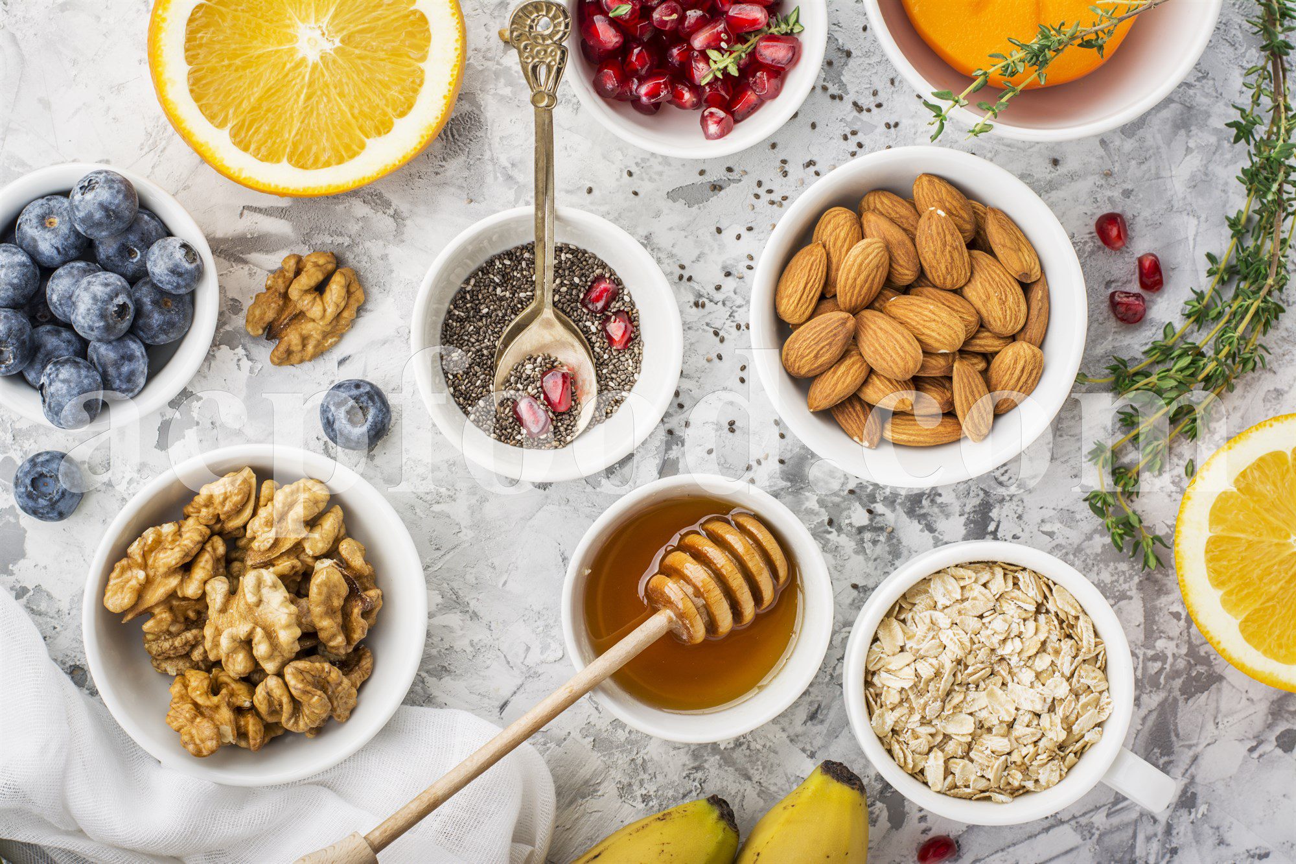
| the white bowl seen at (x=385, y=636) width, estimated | 8.8 centimetres |
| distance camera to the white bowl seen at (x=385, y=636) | 30.3 centimetres |
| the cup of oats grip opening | 7.3 centimetres |
